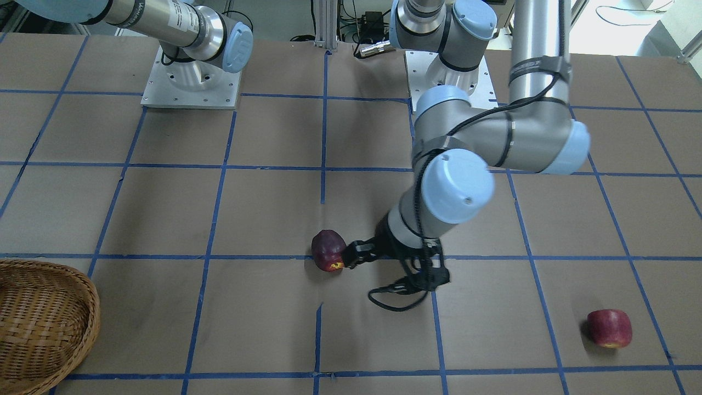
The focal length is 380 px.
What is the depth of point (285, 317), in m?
0.79
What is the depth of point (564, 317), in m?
0.81
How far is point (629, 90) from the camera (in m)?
1.16
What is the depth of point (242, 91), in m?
1.09
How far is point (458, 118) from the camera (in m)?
0.48
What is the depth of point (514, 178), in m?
0.98
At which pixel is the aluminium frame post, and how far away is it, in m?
(326, 10), 1.086 m
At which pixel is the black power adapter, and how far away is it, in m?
(372, 26), 2.232 m
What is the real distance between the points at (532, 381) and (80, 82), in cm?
136.1
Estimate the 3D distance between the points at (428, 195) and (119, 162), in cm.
84.4
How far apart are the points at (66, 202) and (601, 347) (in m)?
1.22
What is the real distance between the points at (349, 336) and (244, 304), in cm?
22.7
